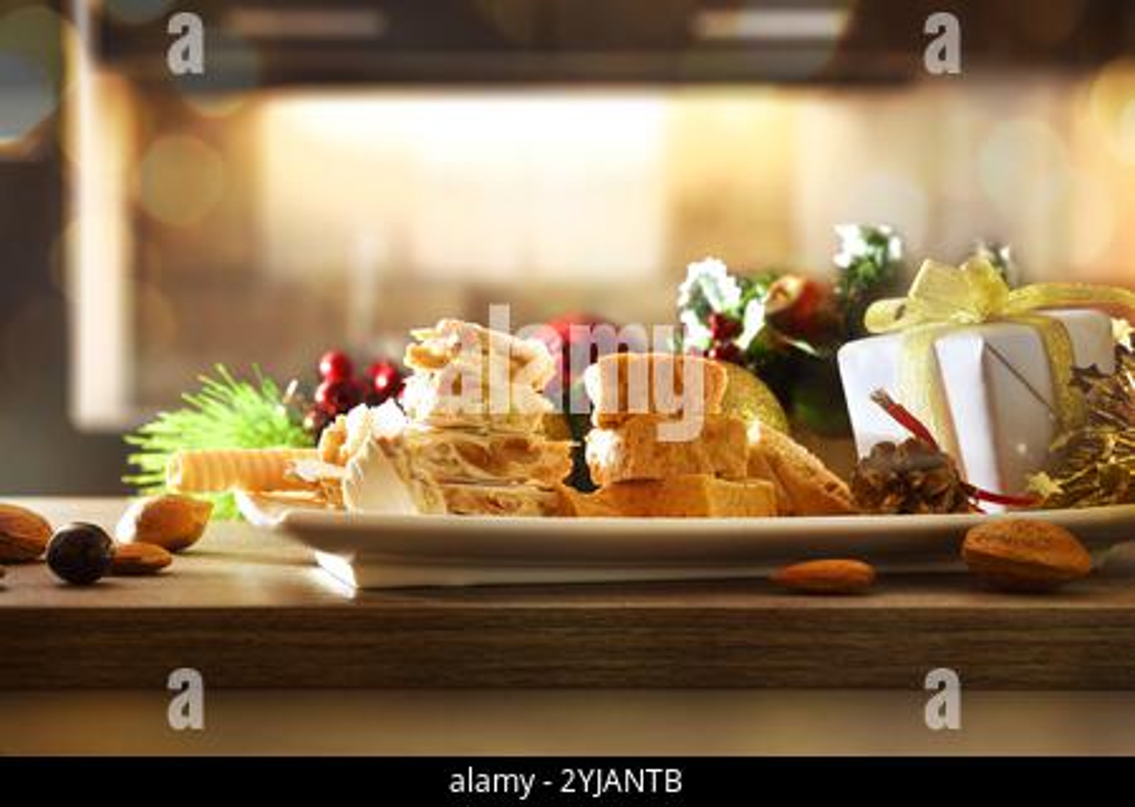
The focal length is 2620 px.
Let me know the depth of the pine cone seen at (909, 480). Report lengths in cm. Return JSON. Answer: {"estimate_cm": 72.8}
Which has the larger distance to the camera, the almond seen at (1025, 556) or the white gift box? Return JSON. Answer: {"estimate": "white gift box"}
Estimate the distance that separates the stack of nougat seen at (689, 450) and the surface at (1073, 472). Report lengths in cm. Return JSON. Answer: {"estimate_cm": 12.3}
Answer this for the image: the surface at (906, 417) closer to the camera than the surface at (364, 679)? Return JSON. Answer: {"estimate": false}
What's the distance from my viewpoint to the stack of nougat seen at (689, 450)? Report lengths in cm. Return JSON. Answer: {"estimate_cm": 70.6}
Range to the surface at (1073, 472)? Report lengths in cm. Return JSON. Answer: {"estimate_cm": 75.5}
